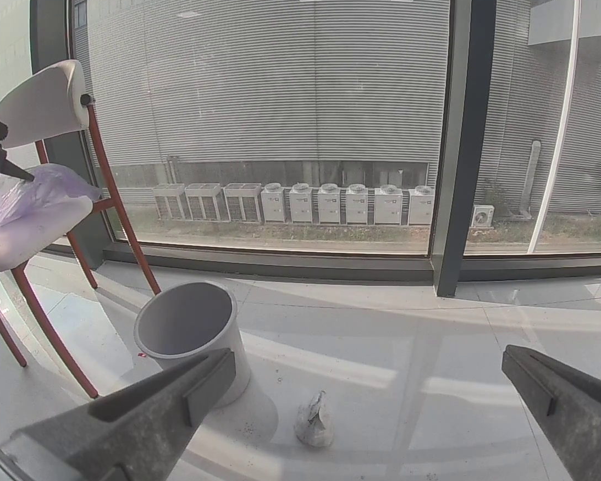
Query: Am I right that the spot at [373, 329] is closer to the camera than the spot at [266, 384], or not?
a) Yes
b) No
Result: b
Query: How far is the spot at [235, 253] from where the picture was taken?
a) 59.4 centimetres
b) 113.2 centimetres
Result: b
Query: How far do you reckon the spot at [194, 316] is from the spot at [266, 384]?
a) 24.1 centimetres
b) 51.9 centimetres
Result: a
Query: depth from camera for the spot at [298, 267]
a) 31.4 centimetres
b) 56.6 centimetres
c) 102.1 centimetres
Result: c
Query: What's the spatial distance between the spot at [261, 339] and the spot at [373, 329]?
a) 21.1 centimetres
b) 13.7 centimetres
c) 9.0 centimetres
d) 32.3 centimetres
Result: d
